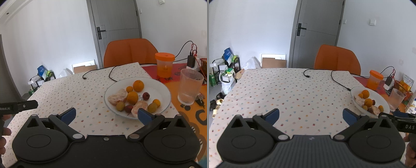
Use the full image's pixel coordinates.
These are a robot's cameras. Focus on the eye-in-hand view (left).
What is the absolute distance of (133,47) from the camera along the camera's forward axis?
739 millimetres

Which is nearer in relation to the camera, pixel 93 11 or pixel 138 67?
pixel 138 67

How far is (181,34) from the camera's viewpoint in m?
0.558

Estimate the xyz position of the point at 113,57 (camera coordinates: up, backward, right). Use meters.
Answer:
(0.216, -0.721, 0.055)

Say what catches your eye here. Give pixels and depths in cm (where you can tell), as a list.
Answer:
- fruits [132, 97]: 26.4 cm
- ribbed glass [189, 86]
- orange-lidded container [165, 64]: 35.9 cm
- black cable [110, 73]
- red-and-orange mat [187, 116]
- large orange [138, 86]: 31.3 cm

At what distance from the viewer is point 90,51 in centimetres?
165.9

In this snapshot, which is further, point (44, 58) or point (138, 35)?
point (44, 58)

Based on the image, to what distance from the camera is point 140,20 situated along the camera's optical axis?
1319 mm

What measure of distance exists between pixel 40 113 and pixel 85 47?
5.025ft

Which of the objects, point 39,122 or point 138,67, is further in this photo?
point 138,67

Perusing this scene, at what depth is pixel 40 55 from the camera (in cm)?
160.4

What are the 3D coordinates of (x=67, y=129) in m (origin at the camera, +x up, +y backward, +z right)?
(-0.033, -0.063, -0.029)

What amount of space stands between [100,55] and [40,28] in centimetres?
138.5

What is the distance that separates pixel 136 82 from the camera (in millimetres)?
322

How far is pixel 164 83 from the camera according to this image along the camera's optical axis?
0.356 metres

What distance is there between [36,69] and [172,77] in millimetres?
2361

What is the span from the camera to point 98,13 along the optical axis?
1304 millimetres

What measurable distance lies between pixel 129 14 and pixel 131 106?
1712 mm
